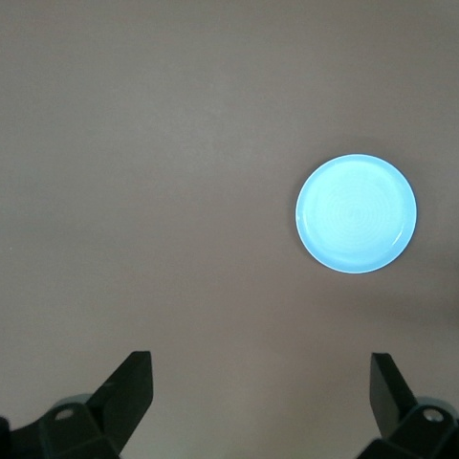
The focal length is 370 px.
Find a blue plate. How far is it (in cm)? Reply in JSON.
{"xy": [356, 207], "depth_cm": 58.8}
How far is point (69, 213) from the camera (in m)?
0.639
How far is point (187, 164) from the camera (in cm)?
60.9
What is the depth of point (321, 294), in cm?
61.6
